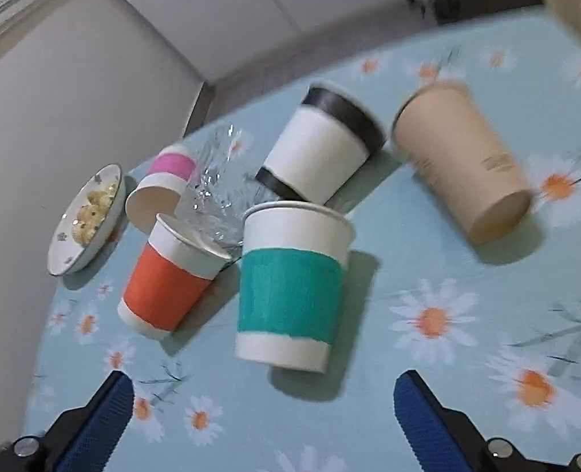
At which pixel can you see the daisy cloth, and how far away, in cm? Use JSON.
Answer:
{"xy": [427, 322], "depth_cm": 19.5}

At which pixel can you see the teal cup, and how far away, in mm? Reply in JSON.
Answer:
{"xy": [291, 284], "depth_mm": 189}

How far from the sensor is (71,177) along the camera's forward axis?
0.858 metres

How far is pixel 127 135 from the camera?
1.093 m

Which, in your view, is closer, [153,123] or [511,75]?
[511,75]

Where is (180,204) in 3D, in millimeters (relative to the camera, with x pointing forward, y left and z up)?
(273, 88, 27)

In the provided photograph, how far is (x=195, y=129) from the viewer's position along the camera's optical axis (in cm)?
144.0

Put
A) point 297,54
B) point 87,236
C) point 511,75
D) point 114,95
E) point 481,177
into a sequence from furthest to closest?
point 297,54, point 114,95, point 87,236, point 511,75, point 481,177

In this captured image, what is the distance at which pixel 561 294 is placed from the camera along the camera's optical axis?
15.8 centimetres

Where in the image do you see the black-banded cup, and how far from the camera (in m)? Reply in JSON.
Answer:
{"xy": [322, 149], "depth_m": 0.244}

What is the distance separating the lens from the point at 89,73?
97.7 cm

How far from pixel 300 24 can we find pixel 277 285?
148.7 centimetres

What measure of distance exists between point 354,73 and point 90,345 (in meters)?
0.445

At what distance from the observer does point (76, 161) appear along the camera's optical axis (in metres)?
0.884

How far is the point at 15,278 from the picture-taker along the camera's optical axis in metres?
0.639

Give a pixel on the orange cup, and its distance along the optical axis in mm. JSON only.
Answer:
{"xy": [173, 281], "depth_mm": 259}

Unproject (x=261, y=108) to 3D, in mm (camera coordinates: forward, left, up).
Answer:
(420, 33, 160)

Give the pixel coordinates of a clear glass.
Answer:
[216, 189]

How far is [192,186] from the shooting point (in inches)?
10.91

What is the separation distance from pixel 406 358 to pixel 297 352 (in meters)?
0.066

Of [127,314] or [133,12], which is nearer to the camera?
[127,314]

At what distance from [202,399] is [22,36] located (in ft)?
3.954
